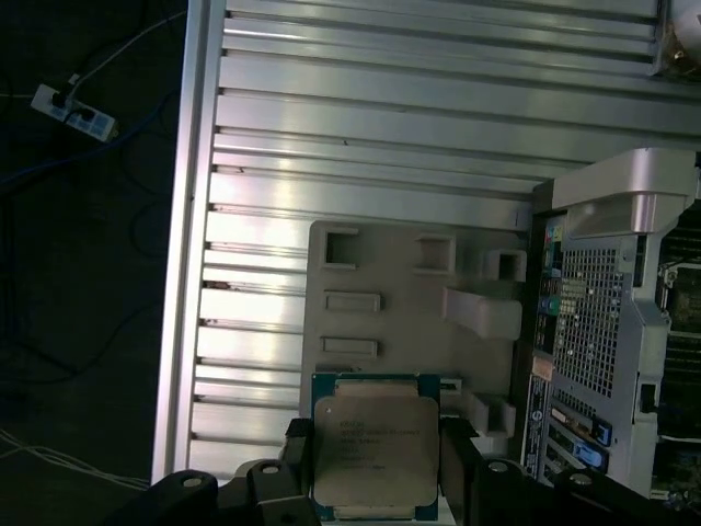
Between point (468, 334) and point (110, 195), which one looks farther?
point (110, 195)

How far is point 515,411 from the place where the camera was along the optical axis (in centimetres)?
41.4

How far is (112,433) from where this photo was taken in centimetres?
127.4

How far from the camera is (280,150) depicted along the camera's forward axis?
0.446 meters

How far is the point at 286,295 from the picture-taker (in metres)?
0.448

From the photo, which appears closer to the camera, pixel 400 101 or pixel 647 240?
pixel 647 240

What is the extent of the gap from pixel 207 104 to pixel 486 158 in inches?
11.57

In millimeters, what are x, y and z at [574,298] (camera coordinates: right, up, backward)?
(197, -25, -376)

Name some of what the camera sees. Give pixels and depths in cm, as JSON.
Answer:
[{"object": "power strip", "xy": [68, 111], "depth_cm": 121.5}]

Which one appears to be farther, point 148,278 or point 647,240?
point 148,278

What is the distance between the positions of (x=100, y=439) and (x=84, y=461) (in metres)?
0.083

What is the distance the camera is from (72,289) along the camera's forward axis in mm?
1251

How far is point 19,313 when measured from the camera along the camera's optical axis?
1.248 metres

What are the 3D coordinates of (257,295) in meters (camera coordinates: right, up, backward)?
(-0.093, -0.027, -0.448)

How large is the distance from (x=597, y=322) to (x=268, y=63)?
1.283 feet

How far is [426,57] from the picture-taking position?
0.448 m

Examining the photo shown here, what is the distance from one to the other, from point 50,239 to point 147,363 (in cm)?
45.3

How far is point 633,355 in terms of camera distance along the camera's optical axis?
0.962 ft
